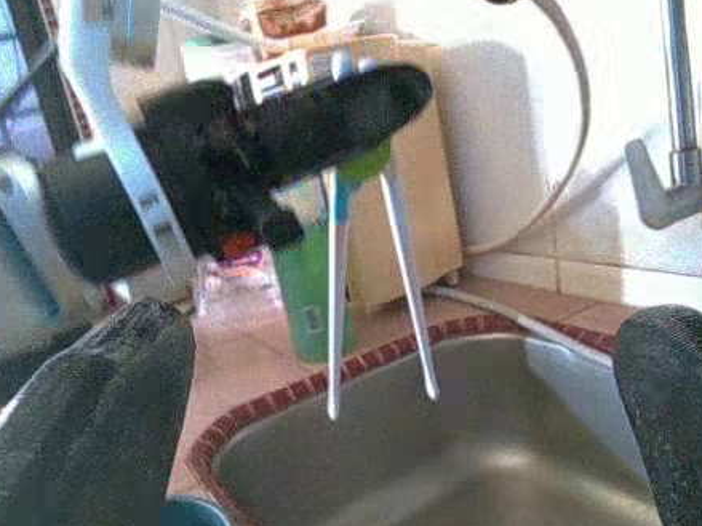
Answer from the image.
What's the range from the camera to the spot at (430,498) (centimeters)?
60 centimeters
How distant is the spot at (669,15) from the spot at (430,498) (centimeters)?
45 centimeters
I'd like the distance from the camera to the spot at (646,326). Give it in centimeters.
9 centimeters
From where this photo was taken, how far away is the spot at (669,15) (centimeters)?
45 centimeters
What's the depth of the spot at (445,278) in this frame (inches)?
29 inches
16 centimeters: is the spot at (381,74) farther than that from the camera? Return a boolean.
true
